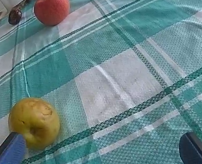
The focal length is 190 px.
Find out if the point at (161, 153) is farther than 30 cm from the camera No.
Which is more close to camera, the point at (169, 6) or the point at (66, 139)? The point at (66, 139).
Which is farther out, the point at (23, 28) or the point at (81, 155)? The point at (23, 28).
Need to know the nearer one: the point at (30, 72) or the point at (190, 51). The point at (190, 51).
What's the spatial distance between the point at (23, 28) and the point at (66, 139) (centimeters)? About 31.8 cm.
